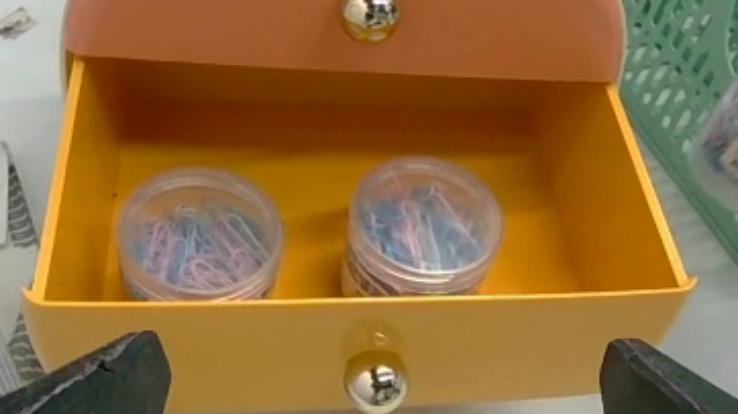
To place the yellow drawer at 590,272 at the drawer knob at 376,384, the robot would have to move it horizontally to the left in the image.
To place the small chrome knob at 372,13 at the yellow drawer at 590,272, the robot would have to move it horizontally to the right in the image.
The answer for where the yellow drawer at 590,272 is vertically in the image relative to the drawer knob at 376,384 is up.
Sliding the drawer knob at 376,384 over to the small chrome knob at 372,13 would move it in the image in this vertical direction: up.
